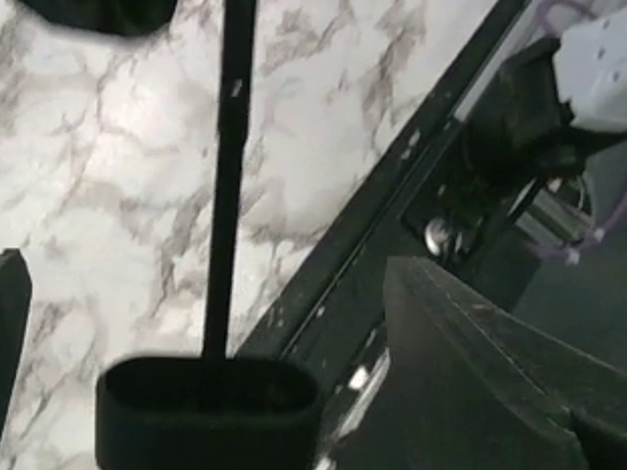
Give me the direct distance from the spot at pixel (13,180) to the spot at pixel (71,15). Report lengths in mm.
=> 400 millimeters
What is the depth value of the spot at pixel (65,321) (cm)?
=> 51.6 centimeters
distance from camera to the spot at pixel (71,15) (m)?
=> 0.155 meters
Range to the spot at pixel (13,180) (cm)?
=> 52.3 centimeters
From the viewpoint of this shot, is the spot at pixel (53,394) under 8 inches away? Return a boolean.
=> false
